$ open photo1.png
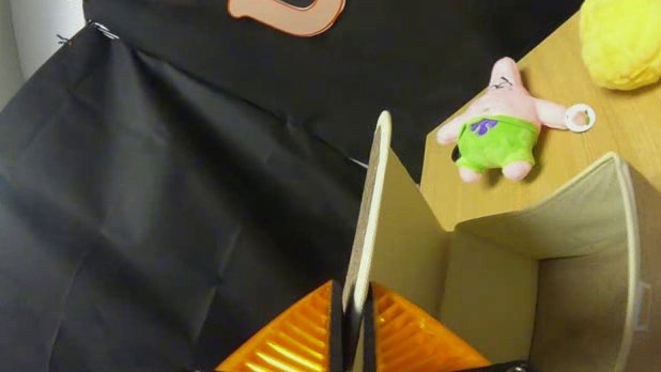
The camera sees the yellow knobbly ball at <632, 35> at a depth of 25cm.
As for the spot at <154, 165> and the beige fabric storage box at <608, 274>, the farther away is the spot at <154, 165>.
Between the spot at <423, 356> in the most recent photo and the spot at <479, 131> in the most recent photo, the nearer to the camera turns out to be the spot at <423, 356> in the most recent photo.
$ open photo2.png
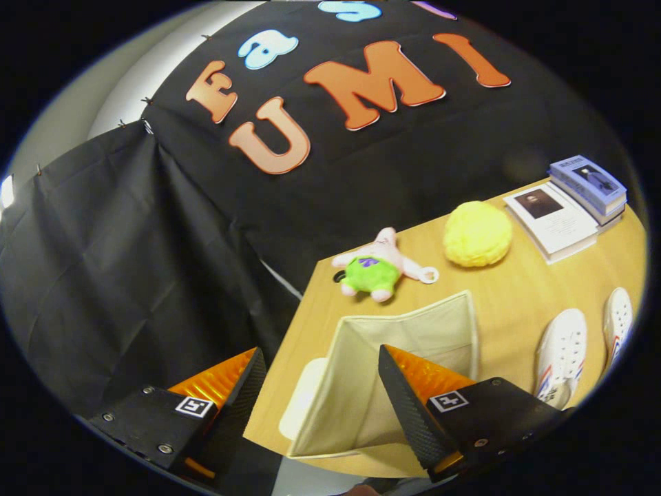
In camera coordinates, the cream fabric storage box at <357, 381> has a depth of 26cm.
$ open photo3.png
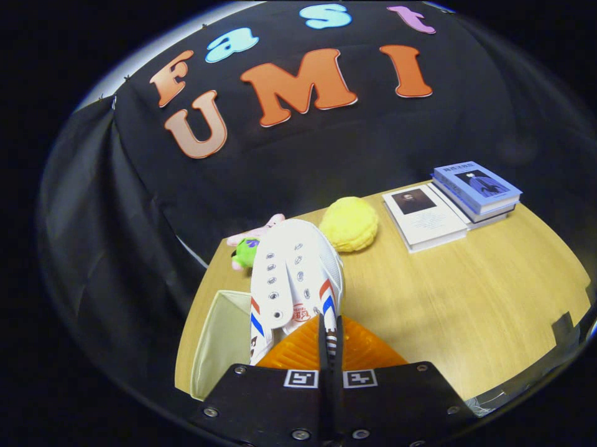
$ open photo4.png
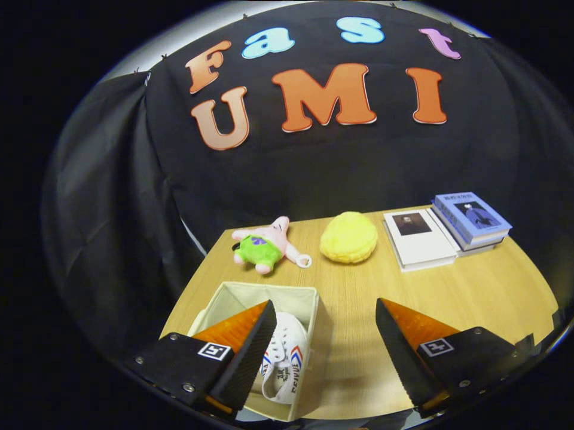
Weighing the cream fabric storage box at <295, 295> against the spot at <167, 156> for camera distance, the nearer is the cream fabric storage box at <295, 295>.
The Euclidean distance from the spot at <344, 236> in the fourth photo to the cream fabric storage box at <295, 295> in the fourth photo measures 24cm.
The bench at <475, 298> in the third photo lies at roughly 25cm from the camera.
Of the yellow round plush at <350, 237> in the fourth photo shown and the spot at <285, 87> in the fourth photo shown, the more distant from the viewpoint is the spot at <285, 87> in the fourth photo shown.
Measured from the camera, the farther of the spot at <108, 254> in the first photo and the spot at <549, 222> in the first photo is the spot at <108, 254> in the first photo.
